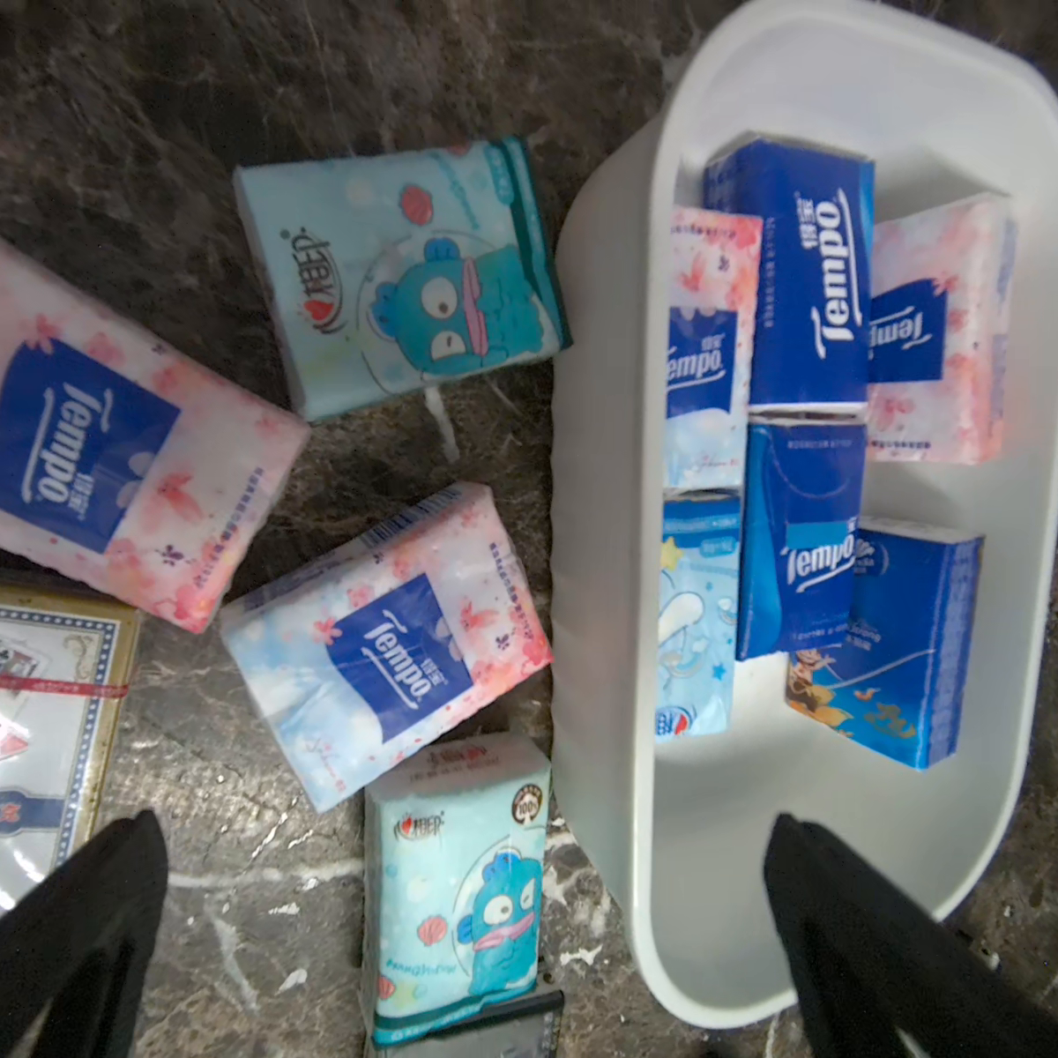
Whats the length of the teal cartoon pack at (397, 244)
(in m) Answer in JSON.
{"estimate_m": 0.069}

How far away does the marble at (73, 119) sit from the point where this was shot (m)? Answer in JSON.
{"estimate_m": 0.135}

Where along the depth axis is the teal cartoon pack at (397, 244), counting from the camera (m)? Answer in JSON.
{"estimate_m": 0.138}

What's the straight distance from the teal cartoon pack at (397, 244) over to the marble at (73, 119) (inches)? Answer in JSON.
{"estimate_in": 3.1}

